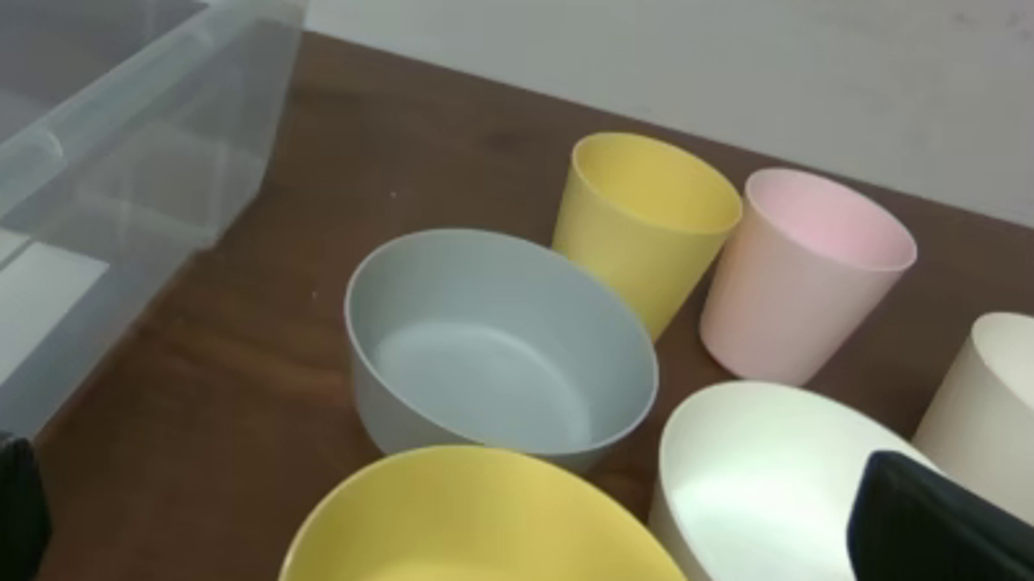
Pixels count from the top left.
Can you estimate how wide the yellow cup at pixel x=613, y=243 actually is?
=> 6.8 cm.
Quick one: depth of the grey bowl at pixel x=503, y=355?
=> 36.6 cm.
